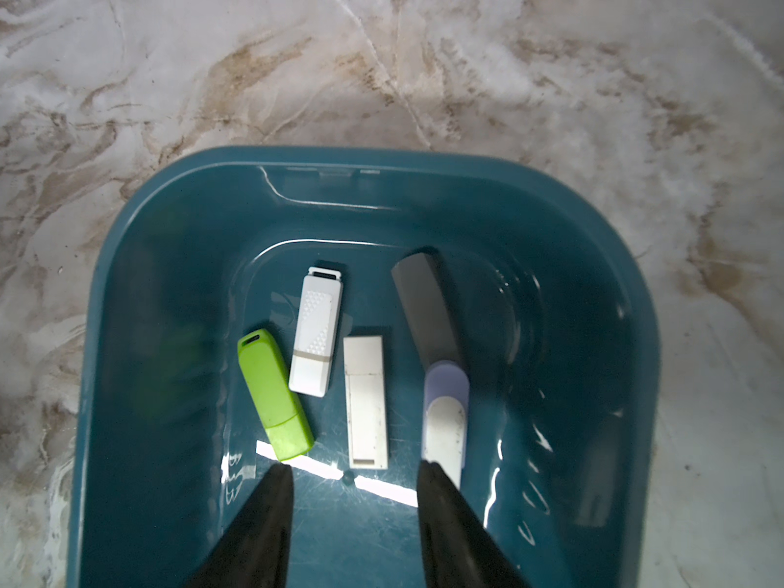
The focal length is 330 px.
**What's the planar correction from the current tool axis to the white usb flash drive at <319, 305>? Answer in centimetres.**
left 1.8 centimeters and up 1.5 centimeters

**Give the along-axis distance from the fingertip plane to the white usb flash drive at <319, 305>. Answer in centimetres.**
7.0 centimeters

